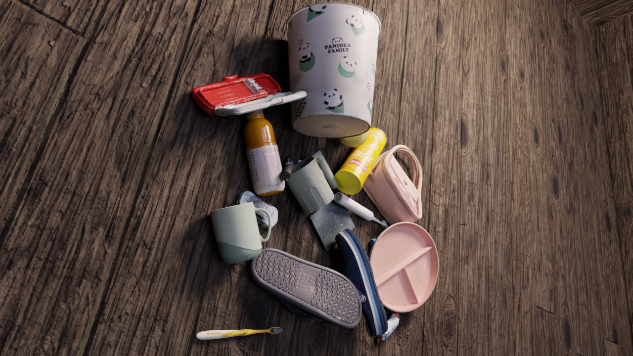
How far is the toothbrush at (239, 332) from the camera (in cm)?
87.7
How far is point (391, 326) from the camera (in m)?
1.12
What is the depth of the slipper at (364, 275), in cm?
105.4
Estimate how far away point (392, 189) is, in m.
1.22
